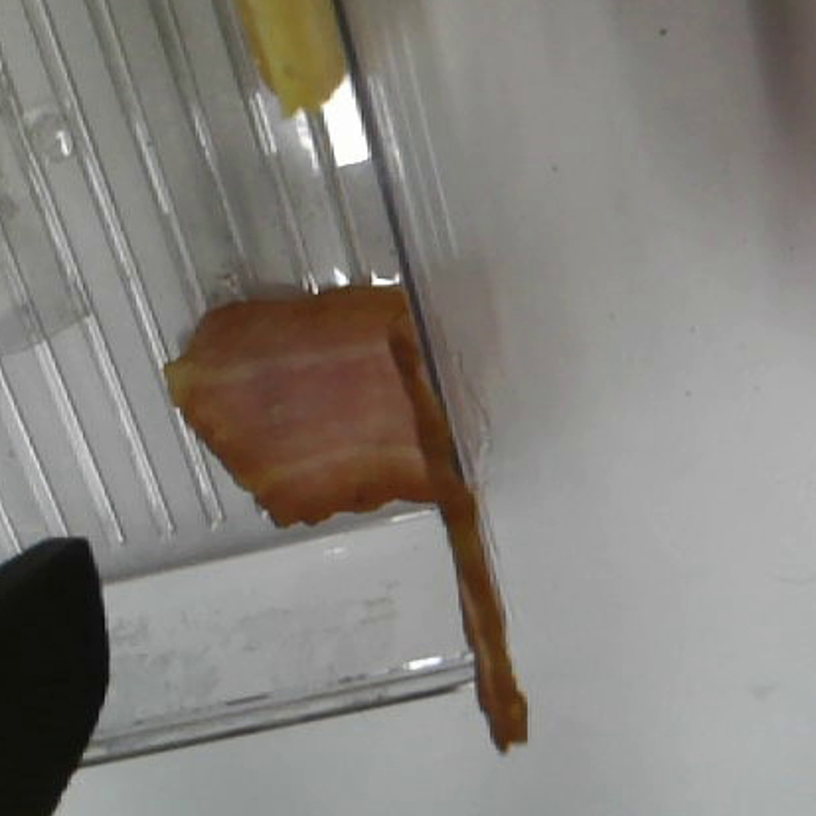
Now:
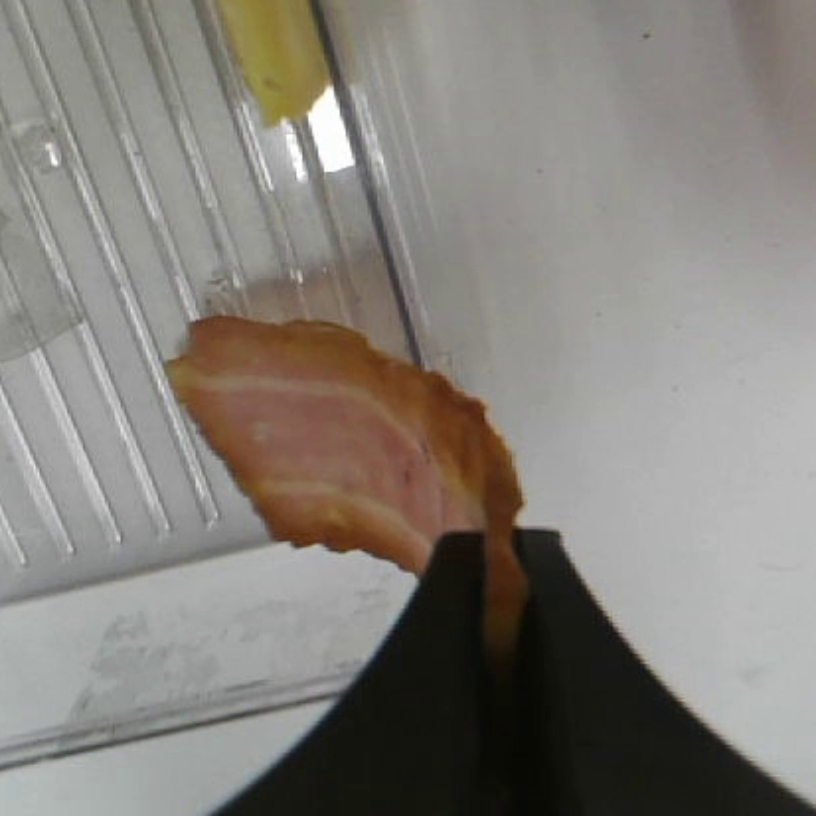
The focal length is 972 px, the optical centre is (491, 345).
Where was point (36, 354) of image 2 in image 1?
[41, 347]
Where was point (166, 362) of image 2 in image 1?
[170, 362]
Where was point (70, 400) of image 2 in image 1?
[74, 394]
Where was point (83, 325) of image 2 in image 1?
[90, 318]
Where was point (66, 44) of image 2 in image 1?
[81, 32]
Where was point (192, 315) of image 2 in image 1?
[201, 309]
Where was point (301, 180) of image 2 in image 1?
[314, 174]
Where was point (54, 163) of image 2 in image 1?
[65, 152]
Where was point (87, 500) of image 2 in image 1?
[89, 498]
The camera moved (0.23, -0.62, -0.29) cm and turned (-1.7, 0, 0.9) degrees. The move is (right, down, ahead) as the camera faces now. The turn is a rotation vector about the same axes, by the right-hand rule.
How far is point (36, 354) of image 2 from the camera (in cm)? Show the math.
Same point in image 1: (41, 347)
Lens distortion: small
Corrected for the turn = (41, 347) rotated by (1.7, 0, -0.9) degrees = (41, 325)
Shift in y = 325 - 354 = -29 px
Pixels from centre = 325 - 345 = -20 px
Depth = (focal length × move down - pixels from centre × move ahead) / shift = (972 × (-0.62) - (-20) × (-0.29)) / (-29) = (-602.64 - 5.8) / (-29) = -608.44 / (-29) = 21.0 cm
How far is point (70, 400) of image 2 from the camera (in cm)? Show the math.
Same point in image 1: (74, 394)
Lens distortion: small
Corrected for the turn = (74, 394) rotated by (1.7, 0, -0.9) degrees = (75, 372)
Shift in y = 372 - 400 = -28 px
Pixels from centre = 372 - 345 = 27 px
Depth = (focal length × move down - pixels from centre × move ahead) / shift = (972 × (-0.62) - 27 × (-0.29)) / (-28) = (-602.64 - (-7.83)) / (-28) = -594.81 / (-28) = 21.2 cm
